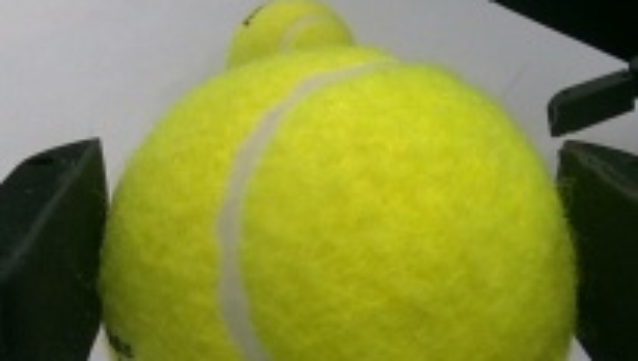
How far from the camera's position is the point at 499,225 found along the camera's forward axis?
0.279 feet

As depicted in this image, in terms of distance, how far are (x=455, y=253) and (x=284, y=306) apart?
2.1 centimetres

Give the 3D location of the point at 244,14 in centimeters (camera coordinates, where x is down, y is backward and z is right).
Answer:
(-10.5, -44.0, -4.8)

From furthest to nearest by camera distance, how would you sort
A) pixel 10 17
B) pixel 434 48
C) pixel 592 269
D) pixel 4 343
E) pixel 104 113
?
1. pixel 434 48
2. pixel 10 17
3. pixel 104 113
4. pixel 592 269
5. pixel 4 343

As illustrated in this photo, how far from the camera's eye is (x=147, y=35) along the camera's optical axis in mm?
401

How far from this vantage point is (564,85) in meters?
0.457

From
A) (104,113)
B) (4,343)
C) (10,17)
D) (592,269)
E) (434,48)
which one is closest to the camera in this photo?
(4,343)

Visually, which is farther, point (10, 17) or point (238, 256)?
point (10, 17)

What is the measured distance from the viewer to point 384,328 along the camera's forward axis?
78mm

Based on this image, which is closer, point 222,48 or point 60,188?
point 60,188

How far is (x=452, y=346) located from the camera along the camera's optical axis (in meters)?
0.080

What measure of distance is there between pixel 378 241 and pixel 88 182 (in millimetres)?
47

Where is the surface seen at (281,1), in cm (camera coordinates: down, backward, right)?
(-8.5, -33.2, -1.8)

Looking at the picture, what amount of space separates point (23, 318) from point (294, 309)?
3.1cm

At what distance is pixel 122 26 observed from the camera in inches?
15.84

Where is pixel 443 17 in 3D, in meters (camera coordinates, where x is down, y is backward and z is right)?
(-0.112, -0.488, 0.086)

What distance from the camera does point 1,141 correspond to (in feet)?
1.030

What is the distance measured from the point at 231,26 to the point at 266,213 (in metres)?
0.362

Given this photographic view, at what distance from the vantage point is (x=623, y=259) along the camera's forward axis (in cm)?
9.4

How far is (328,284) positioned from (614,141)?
1.279ft

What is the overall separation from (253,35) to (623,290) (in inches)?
10.00

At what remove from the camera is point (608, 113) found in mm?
346

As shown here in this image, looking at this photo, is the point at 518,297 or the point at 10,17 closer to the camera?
the point at 518,297
